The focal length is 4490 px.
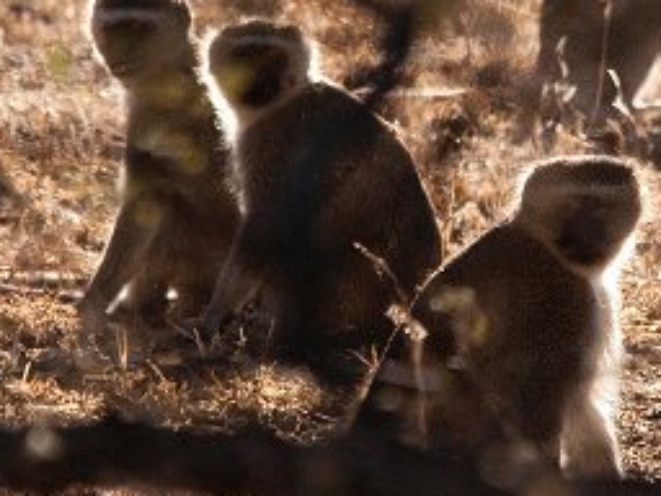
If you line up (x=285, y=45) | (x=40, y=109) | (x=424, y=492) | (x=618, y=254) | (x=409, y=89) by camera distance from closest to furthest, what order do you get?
(x=424, y=492) → (x=409, y=89) → (x=618, y=254) → (x=285, y=45) → (x=40, y=109)

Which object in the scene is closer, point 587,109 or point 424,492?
point 424,492

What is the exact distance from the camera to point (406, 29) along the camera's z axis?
3.90 m

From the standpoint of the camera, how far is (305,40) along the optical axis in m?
16.7

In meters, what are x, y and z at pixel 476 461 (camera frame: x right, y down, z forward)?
(0.15, 0.21, 4.50)

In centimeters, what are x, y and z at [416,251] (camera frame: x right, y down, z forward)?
(30, 1, 1578)

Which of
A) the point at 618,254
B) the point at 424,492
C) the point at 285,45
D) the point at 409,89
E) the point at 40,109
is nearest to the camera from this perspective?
the point at 424,492

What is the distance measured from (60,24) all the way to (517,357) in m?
8.62

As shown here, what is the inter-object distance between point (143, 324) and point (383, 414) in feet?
15.3

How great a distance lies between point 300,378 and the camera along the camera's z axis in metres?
14.8

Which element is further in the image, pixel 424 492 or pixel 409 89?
pixel 409 89

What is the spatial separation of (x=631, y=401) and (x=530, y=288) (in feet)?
8.18

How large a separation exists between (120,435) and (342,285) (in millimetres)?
11937

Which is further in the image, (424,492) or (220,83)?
(220,83)

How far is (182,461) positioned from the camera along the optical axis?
13.2 ft

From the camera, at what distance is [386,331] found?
51.7 ft

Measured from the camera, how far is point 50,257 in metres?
18.1

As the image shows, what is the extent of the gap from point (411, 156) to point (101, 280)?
61.5 inches

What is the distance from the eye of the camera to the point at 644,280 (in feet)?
57.1

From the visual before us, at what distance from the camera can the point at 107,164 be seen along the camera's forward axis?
60.6 ft

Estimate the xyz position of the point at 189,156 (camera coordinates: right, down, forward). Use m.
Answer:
(-0.38, -0.25, 12.01)

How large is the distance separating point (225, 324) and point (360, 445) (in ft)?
38.6

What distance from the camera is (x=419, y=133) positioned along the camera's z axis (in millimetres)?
15047
